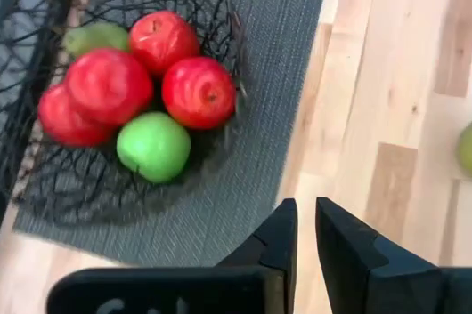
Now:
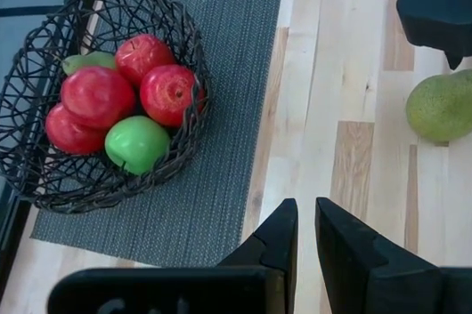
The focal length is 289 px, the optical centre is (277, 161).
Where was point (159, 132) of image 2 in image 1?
[182, 137]
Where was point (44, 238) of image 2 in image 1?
[28, 233]
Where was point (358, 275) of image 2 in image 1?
on the gripper
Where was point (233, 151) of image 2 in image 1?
[260, 160]
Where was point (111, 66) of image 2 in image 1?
[124, 46]
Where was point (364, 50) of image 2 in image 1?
[415, 65]
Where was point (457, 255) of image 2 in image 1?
out of view
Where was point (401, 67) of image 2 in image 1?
[453, 91]
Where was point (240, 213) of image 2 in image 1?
hidden
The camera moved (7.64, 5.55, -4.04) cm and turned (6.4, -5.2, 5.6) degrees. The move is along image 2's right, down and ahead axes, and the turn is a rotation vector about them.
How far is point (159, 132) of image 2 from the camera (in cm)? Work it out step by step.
Match in image 1: (182, 137)
Lens distortion: small
With the camera's turn undone = (182, 137) rotated by (-6.4, 5.2, -5.6) degrees = (210, 177)
Disparity in x = 210 - 159 = 51 px
Pixels from centre = 210 - 277 = -67 px
Depth = (focal length · move right - pixels from centre · move ahead) / disparity = (289 · 7.64 - (-67) · (-4.04)) / 51 = (2207.96 - 270.68) / 51 = 1937.28 / 51 = 38.0 cm
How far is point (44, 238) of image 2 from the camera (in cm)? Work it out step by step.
Match in image 1: (28, 233)
Lens distortion: small
With the camera's turn undone = (28, 233) rotated by (-6.4, 5.2, -5.6) degrees = (72, 284)
Disparity in y = 284 - 238 = 46 px
Pixels from centre = 284 - 161 = 123 px
Depth = (focal length · move down - pixels from centre · move ahead) / disparity = (289 · 5.55 - 123 · (-4.04)) / 46 = (1603.95 - (-496.92)) / 46 = 2100.87 / 46 = 45.7 cm
